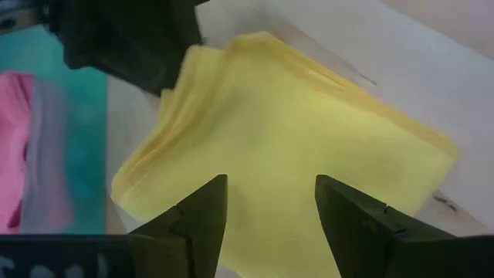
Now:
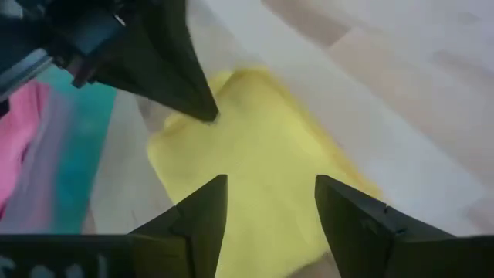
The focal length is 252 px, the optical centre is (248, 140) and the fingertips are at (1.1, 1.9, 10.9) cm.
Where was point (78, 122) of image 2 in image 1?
[74, 110]
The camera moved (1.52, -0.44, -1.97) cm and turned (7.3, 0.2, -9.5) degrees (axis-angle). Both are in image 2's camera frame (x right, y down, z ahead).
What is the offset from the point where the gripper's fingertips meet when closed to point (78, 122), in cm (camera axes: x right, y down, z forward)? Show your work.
In image 1: (74, 110)
Lens distortion: small
With the camera's turn undone = (74, 110) rotated by (-7.3, -0.2, 9.5) degrees = (80, 114)
Parallax in y = 114 - 122 = -8 px, too small to triangulate
Depth ≈ 28.0 cm
Right of the camera ≈ -19.1 cm
Down from the camera ≈ -2.1 cm
Offset = (right, down, depth) - fingertips = (-19.1, -2.1, 28.0) - (1.1, 1.9, 10.9) = (-20.2, -4.0, 17.1) cm
Between the fingers? no
